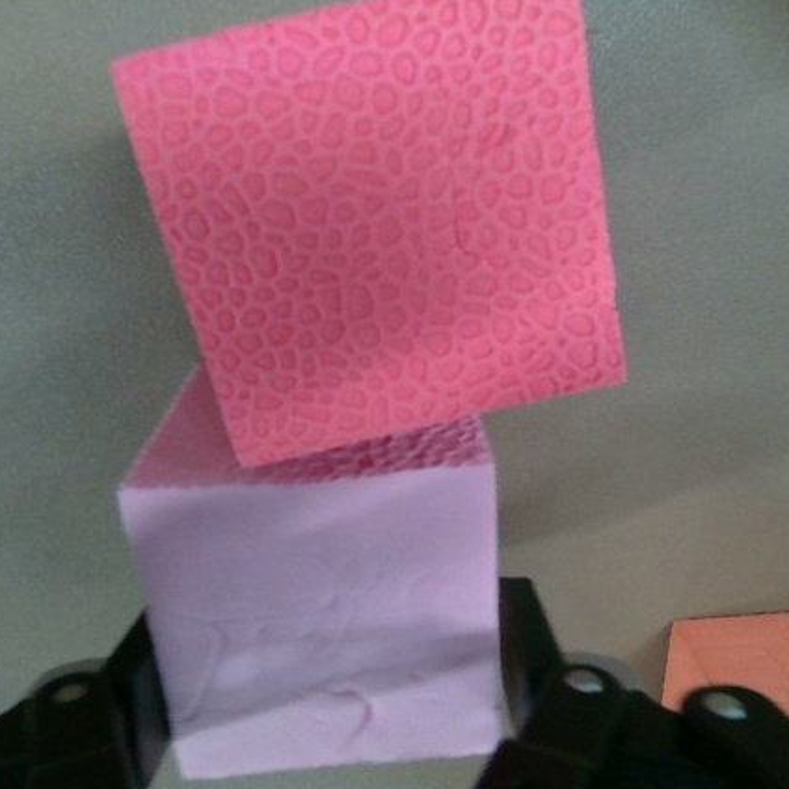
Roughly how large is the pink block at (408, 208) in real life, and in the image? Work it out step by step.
Real size ≈ 5.6 cm
Endpoints: (172, 262), (599, 165)
Size in the image = √((599 - 172)² + (262 - 165)²) = 438 px
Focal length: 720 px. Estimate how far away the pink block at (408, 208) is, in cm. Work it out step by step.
Depth = focal length · real size / size in the image = 720 · 5.6 / 438 = 9.2 cm
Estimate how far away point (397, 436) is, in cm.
12.0
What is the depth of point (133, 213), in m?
0.16
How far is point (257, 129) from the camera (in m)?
0.09
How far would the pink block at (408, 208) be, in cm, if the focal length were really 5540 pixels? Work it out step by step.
Depth = focal length · real size / size in the image = 5540 · 5.6 / 438 = 70.8 cm
